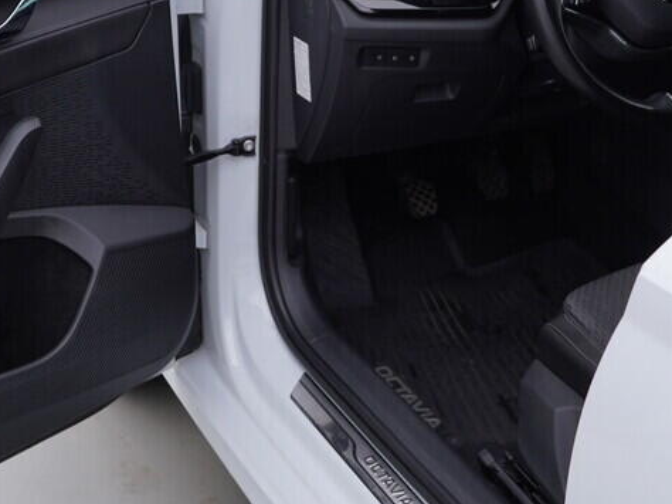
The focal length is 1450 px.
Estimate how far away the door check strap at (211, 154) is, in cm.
206.6
